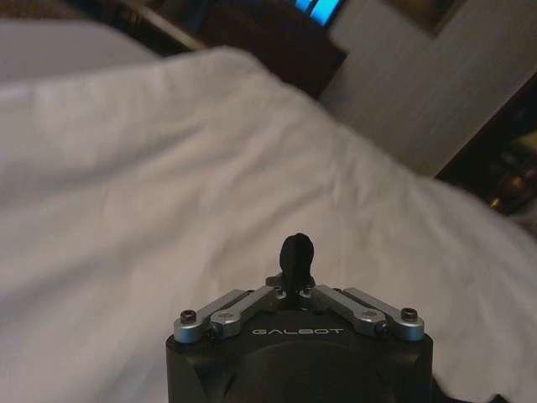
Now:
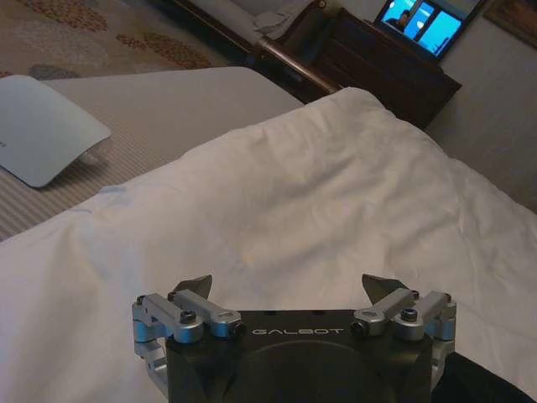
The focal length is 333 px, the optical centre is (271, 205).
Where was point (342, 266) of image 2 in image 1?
[133, 286]
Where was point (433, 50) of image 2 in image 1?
[321, 17]
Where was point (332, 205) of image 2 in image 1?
[149, 191]
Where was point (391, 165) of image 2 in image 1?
[258, 134]
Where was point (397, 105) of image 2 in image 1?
[290, 74]
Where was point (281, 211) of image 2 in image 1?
[19, 215]
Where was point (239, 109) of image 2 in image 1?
[78, 75]
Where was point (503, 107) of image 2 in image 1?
[387, 74]
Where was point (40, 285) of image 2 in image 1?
out of view
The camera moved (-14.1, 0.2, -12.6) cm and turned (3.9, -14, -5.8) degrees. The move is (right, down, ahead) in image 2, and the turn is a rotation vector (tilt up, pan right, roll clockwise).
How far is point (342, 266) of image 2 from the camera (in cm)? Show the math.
Match in image 1: (133, 286)
Lens distortion: small
Without the rotation = (133, 286) rotated by (-3.9, 14, 5.8) degrees = (212, 294)
Parallax in x = 212 - 342 = -130 px
Pixels from centre = 212 - 271 = -59 px
Depth = (focal length · move right - pixels from centre · move ahead) / parallax = (333 · (-14.1) - (-59) · (-12.6)) / (-130) = (-4695.3 - 743.4) / (-130) = -5438.7 / (-130) = 41.8 cm
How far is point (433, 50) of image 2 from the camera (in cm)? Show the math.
Match in image 1: (321, 17)
Lens distortion: small
Without the rotation = (321, 17) rotated by (-3.9, 14, 5.8) degrees = (425, 43)
Parallax in x = 425 - 433 = -8 px, too small to triangulate
Depth ≈ 291.6 cm
